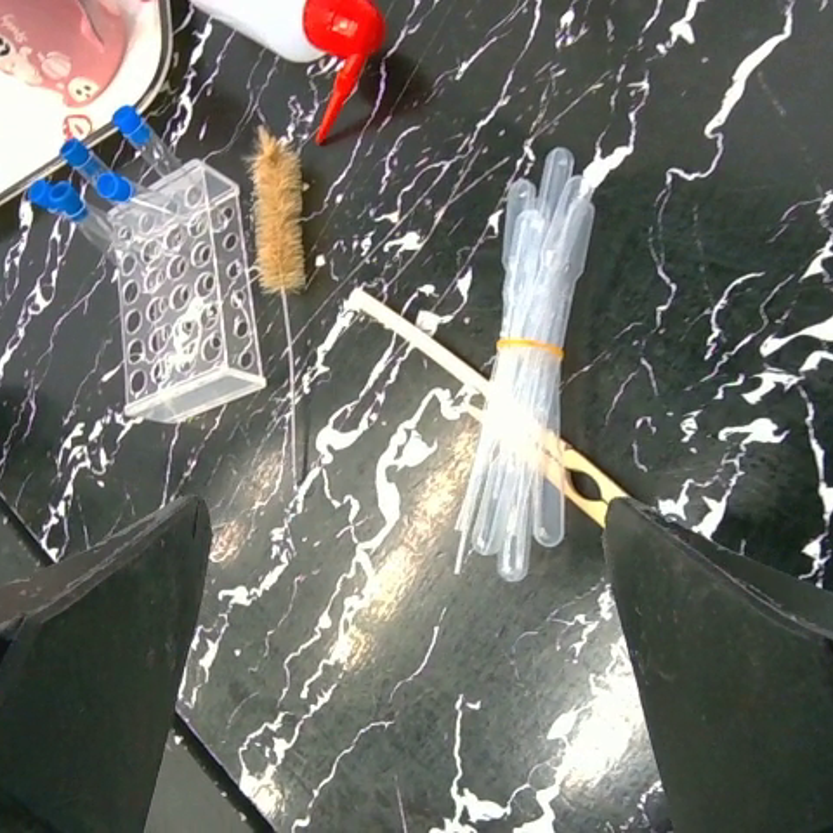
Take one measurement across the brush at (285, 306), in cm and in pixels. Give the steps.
Actual span: about 16.8 cm
Edges: (272, 135), (296, 436)
Span in pixels = sqrt((296 - 272)^2 + (436 - 135)^2) = 302 px
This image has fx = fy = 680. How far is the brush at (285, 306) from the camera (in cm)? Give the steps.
Depth = focal length * actual span / span in pixels = 680 * 16.8 / 302 = 37.8 cm
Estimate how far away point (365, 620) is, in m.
0.332
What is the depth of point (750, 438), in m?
0.265
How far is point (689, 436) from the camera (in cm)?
27.6
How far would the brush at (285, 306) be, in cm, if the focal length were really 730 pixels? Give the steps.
Depth = focal length * actual span / span in pixels = 730 * 16.8 / 302 = 40.6 cm
